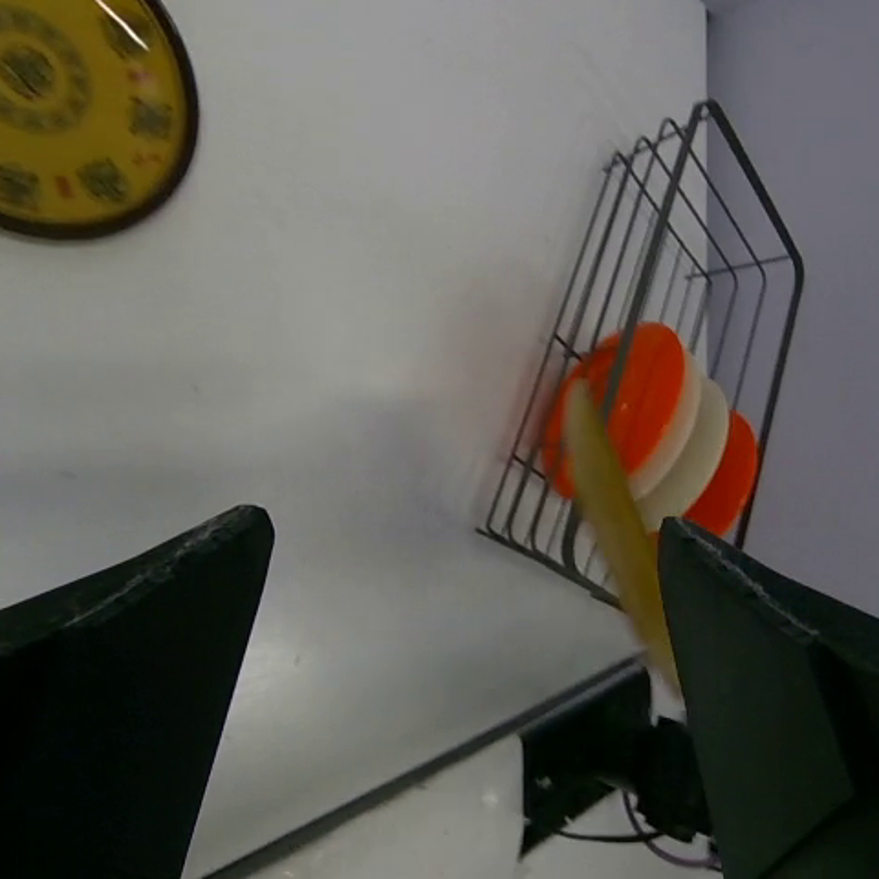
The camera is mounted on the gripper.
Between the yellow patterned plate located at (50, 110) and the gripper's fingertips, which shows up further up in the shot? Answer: the yellow patterned plate located at (50, 110)
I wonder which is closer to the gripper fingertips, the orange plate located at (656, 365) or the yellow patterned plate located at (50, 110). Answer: yellow patterned plate
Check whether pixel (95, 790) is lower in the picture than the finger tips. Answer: yes
